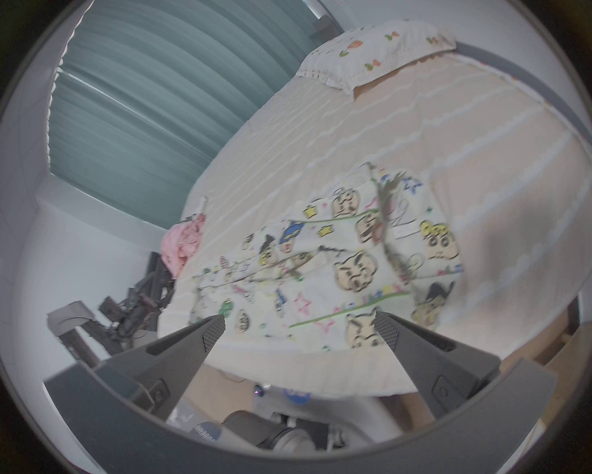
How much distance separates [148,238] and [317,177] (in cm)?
289.5

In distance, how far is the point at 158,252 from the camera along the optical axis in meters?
2.042

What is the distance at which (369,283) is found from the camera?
13.8 cm

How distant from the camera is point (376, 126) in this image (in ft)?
0.781

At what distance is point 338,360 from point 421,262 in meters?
0.147

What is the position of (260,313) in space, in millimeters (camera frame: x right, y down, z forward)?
(-59, 127, 249)

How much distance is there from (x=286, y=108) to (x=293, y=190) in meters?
0.518

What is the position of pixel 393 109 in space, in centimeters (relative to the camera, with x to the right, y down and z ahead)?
(18.7, -24.4, 22.3)

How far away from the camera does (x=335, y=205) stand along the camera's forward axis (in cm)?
22.0

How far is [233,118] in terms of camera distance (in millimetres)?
1210

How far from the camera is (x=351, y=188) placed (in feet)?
0.668

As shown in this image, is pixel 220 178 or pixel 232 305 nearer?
pixel 232 305

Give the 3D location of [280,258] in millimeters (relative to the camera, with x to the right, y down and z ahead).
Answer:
(-24, 33, 250)

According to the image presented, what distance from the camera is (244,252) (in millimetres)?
343

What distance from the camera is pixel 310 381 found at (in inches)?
6.71

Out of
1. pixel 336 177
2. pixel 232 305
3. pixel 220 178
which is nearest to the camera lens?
pixel 336 177

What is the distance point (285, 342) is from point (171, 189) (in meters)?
2.270

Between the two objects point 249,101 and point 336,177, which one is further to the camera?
point 249,101

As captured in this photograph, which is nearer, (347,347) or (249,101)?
(347,347)

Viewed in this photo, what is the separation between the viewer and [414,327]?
6.0cm

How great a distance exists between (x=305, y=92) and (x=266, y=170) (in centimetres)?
43.5

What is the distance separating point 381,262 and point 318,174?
212mm

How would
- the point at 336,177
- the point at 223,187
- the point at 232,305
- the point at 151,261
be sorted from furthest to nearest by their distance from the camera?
the point at 151,261, the point at 223,187, the point at 232,305, the point at 336,177
